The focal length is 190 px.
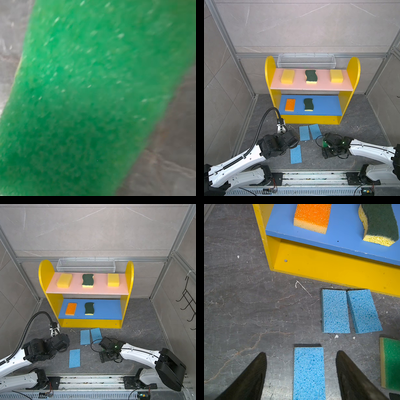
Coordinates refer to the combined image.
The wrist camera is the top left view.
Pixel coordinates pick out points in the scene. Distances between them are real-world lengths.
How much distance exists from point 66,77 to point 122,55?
0.030 metres

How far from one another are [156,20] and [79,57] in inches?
1.50

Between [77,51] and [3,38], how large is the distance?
1.59 inches

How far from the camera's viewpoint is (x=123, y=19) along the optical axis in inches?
3.94

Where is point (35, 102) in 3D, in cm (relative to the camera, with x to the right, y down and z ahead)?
(-3.5, 0.2, 9.9)

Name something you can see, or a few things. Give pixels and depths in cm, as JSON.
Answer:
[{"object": "green-topped sponge", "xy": [96, 92], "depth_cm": 10.4}]

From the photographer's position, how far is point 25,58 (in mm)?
95

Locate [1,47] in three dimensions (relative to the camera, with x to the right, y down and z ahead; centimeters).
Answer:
(-5.2, -2.6, 9.2)

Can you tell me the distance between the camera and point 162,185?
12.2 cm

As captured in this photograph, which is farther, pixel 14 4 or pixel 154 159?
pixel 154 159

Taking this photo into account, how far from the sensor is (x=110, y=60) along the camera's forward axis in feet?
0.335

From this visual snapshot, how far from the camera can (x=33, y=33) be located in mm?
94

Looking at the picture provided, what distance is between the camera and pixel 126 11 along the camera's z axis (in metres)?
0.100

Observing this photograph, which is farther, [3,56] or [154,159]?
[154,159]

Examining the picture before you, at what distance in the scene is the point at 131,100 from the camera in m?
0.108

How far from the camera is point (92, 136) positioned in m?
0.108

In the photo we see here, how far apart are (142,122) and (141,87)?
0.058 ft

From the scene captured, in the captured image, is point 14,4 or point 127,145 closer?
point 14,4
